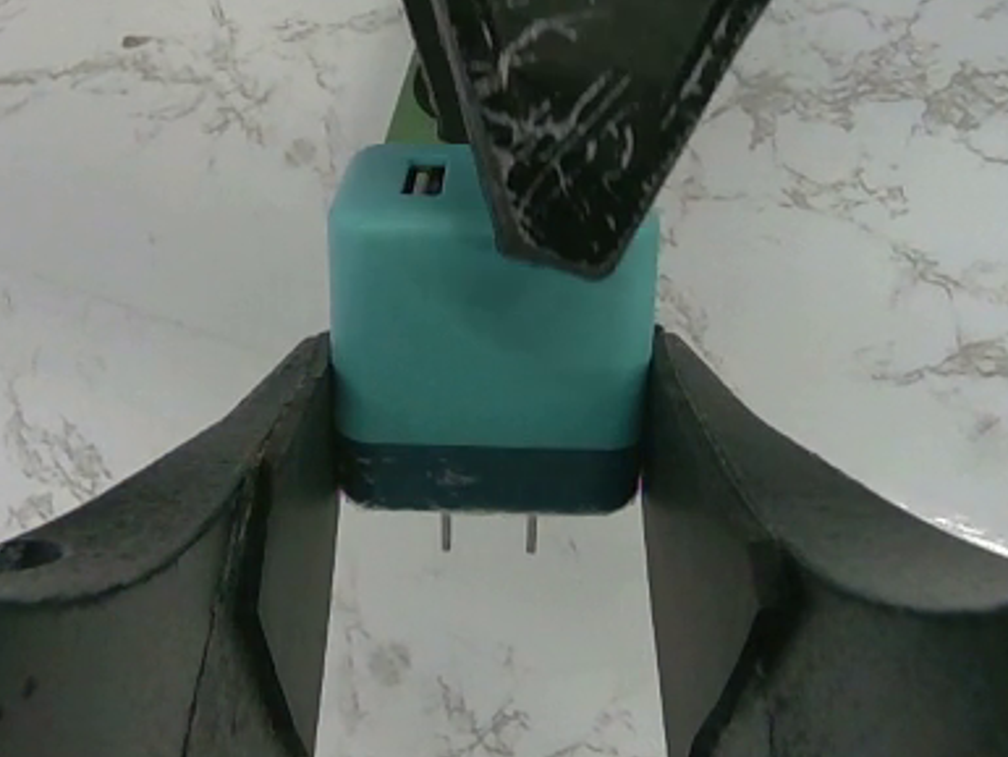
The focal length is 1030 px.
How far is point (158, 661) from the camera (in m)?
0.07
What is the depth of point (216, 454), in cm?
9.9
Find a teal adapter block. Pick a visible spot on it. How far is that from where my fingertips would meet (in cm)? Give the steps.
Where the fingertips would meet: at (496, 359), depth ≈ 14.9 cm
Teal adapter block: at (488, 370), depth ≈ 12.5 cm
Forward = object depth - fingertip depth = 12.5 - 14.9 = -2.4 cm
Right of the fingertips ≈ -0.1 cm
Down from the fingertips ≈ -0.2 cm
Total distance = sqrt(forward^2 + right^2 + down^2) = sqrt((-2.4)^2 + (-0.1)^2 + (-0.2)^2) = 2.4 cm
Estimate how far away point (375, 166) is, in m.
0.13
